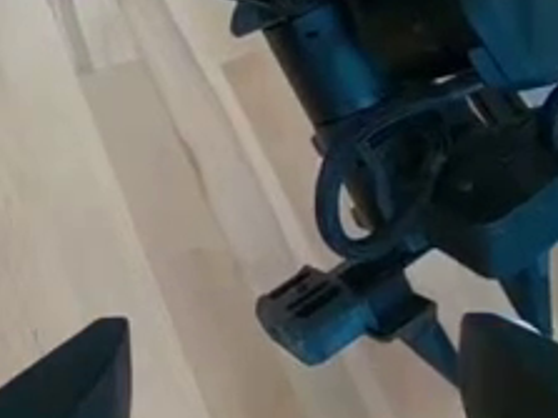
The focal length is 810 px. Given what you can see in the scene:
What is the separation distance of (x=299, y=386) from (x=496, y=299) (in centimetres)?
13.0

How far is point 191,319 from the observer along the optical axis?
465 millimetres

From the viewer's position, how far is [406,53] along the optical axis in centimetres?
30.0

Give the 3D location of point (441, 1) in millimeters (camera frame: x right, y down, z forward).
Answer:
(54, -70, 277)

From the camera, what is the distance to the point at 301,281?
1.223 ft

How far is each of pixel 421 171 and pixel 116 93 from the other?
27.4 centimetres

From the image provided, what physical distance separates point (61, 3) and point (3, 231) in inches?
7.40

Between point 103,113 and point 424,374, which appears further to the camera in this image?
point 103,113

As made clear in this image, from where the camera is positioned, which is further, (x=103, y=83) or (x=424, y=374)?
(x=103, y=83)

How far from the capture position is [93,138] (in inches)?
20.56

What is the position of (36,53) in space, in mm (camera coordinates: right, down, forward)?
(-170, -108, 555)

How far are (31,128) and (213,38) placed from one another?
0.143m

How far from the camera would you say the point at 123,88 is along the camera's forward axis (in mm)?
544

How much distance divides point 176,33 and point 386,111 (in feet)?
0.931

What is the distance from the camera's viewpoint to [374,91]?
12.95 inches

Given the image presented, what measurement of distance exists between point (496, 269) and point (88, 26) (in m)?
0.368

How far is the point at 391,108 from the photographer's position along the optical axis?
327 mm

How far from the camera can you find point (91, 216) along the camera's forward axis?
0.494 meters

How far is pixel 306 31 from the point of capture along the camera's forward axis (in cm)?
32.5

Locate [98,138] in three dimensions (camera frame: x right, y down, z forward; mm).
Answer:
(-118, -46, 523)
